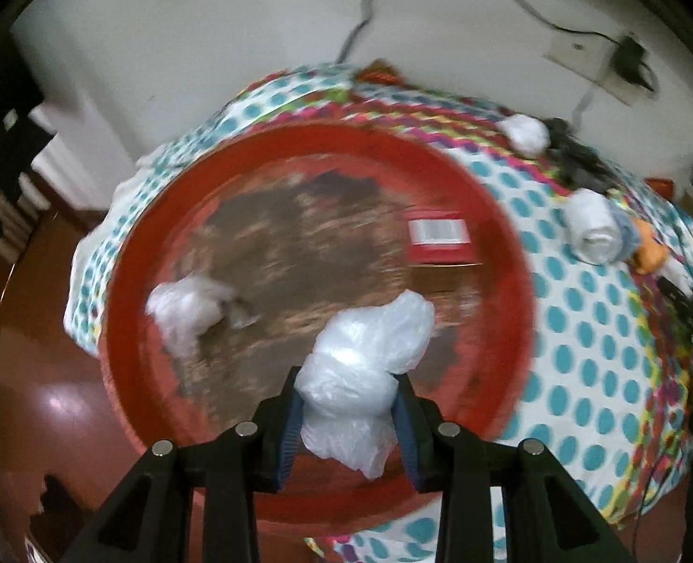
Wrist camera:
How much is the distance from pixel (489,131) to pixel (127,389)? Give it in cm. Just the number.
45.6
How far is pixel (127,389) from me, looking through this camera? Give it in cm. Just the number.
14.8
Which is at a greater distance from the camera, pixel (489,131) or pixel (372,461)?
pixel (489,131)
